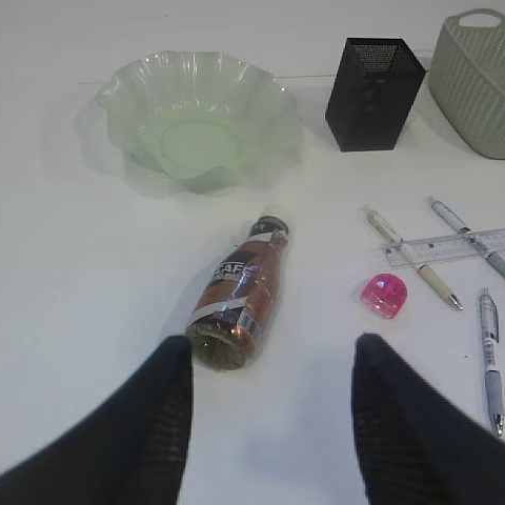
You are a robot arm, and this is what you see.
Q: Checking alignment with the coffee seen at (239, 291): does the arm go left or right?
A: From what I can see, left.
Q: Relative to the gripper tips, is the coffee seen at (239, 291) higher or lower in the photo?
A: In the photo, the coffee seen at (239, 291) appears higher than the gripper tips.
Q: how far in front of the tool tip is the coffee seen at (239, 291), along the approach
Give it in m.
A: 0.262 metres in the pointing direction.
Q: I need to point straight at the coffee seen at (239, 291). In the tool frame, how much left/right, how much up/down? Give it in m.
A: You'd move 0.023 metres to the left and 0.115 metres down.
